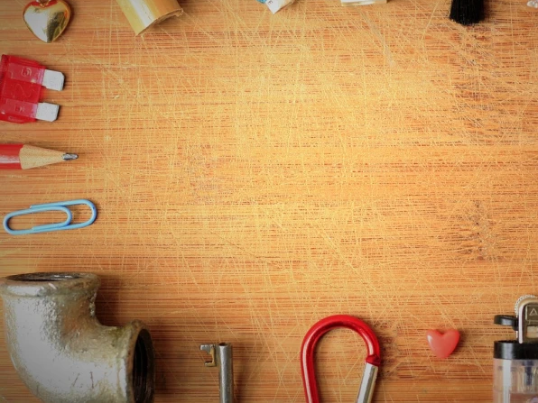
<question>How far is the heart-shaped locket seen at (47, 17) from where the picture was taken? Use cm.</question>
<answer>Around 24.6 cm</answer>
